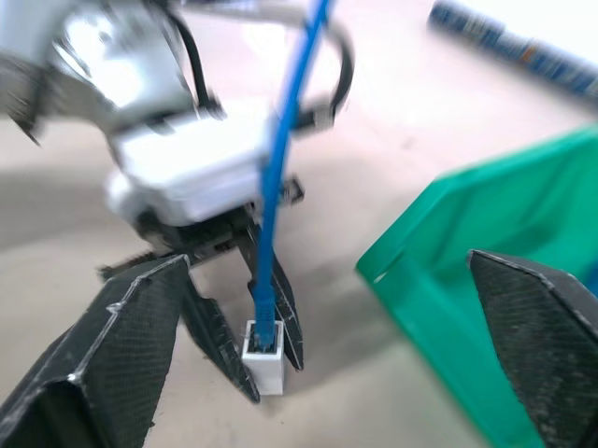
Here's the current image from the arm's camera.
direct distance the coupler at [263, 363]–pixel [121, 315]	96 mm
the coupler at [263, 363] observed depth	151 mm
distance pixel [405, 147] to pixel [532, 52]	290 mm
